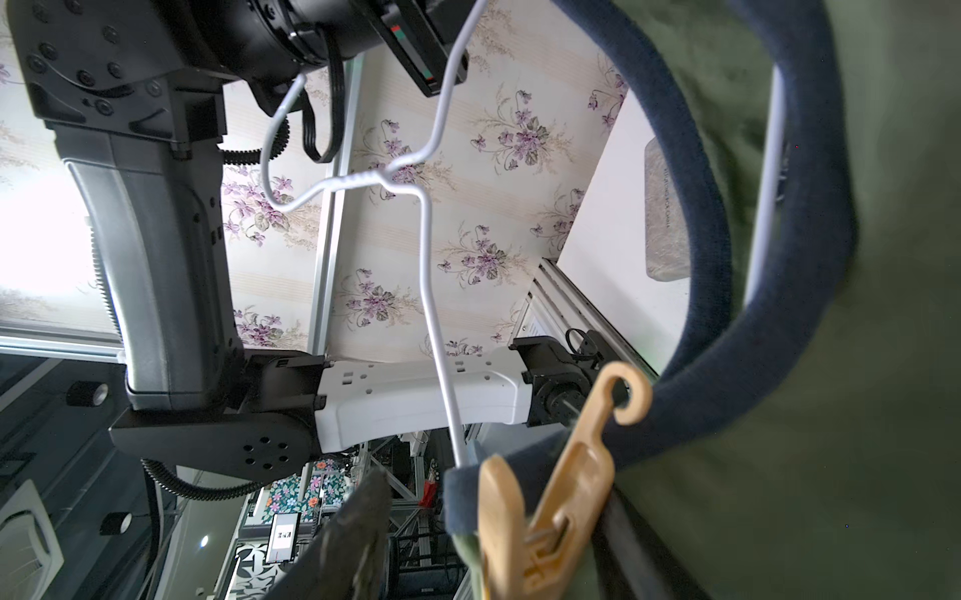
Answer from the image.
**What lateral offset do the fingertips have to make up to be aligned with the orange-tan clothespin at pixel column 525, row 571 (cm)? Use signs: + is right.**
+0.8

**Find the distance between the orange-tan clothespin at pixel column 525, row 571 and the camera. Use cm.**
6.9

